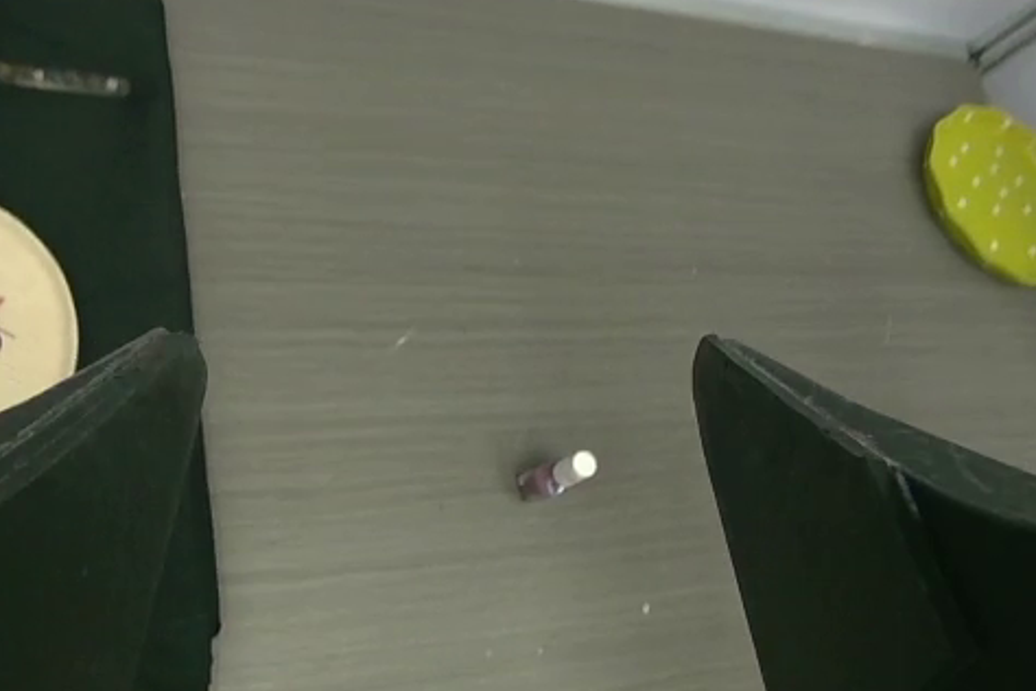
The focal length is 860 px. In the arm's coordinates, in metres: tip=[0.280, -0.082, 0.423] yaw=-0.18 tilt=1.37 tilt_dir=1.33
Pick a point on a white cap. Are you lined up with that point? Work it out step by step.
White cap: at (578, 466)
Where the gripper would land, going straight down: (230, 585)
Error right in the image ≈ 0.197 m
Error up in the image ≈ 0.069 m
Image right, in the arm's axes = (cos(yaw), sin(yaw)) = (cos(-0.18), sin(-0.18)) = (0.984, -0.179)
Image up, in the arm's axes = (-sin(yaw), cos(yaw)) = (0.179, 0.984)
Move = error right * image right + error up * image up = 0.197 * (0.984, -0.179) + 0.069 * (0.179, 0.984) = (0.206, 0.033) m
Target = tip + move = (0.280, -0.082) + (0.206, 0.033) = (0.486, -0.049) m
Distance to move = sqrt(0.206^2 + 0.033^2) = 0.209 m
Lined up (within 0.02 m)? 0.209 >= 0.02, so no
